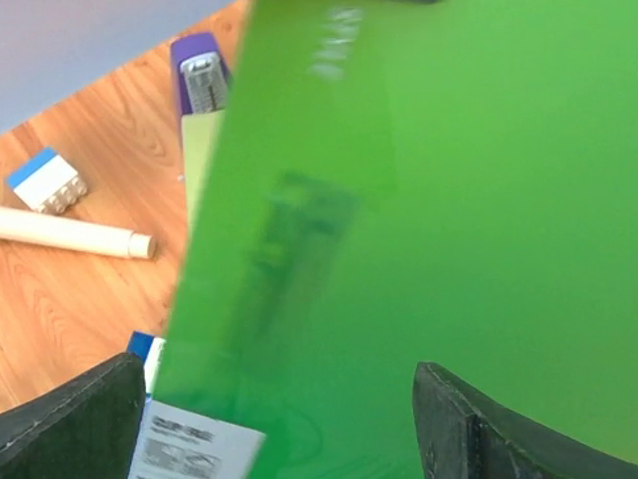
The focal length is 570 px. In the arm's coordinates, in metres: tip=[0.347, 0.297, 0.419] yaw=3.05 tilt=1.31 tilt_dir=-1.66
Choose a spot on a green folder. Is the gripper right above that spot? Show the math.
Green folder: pixel (534, 191)
Spot straight below the gripper: (290, 449)
Gap right in the picture ≈ 0.083 m
Gap up in the picture ≈ 0.063 m
Picture right, in the arm's axes = (cos(yaw), sin(yaw)) = (cos(3.05), sin(3.05)) = (-0.996, 0.091)
Picture up, in the arm's axes = (-sin(yaw), cos(yaw)) = (-0.091, -0.996)
Move = gap right × picture right + gap up × picture up = 0.083 × (-0.996, 0.091) + 0.063 × (-0.091, -0.996) = (-0.088, -0.055) m
Target = tip + move = (0.347, 0.297) + (-0.088, -0.055) = (0.259, 0.242) m
Length of the move = √((-0.088)² + (-0.055)²) = 0.104 m
Lined up (within 0.02 m)? 0.104 ≥ 0.02, so no
